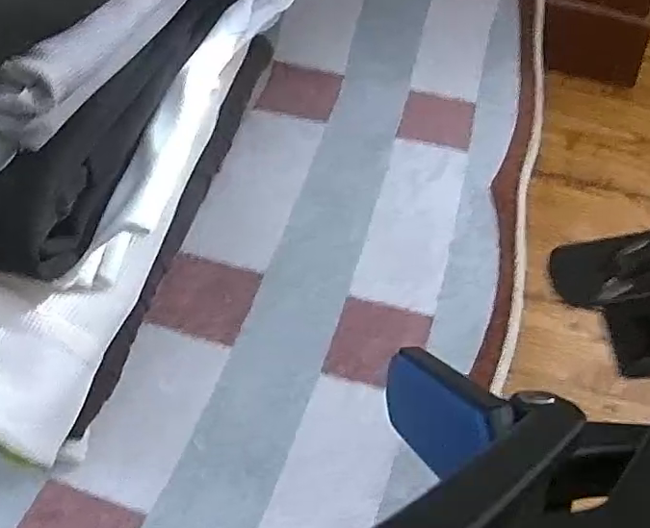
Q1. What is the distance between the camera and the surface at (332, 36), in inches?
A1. 23.4 in

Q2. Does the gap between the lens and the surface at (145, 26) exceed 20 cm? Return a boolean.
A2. True

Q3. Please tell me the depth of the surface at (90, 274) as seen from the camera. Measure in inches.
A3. 15.8 in

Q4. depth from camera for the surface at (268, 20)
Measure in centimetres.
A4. 51.7 cm

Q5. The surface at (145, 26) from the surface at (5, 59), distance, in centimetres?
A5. 10.3 cm

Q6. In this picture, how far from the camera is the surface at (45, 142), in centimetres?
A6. 34.7 cm

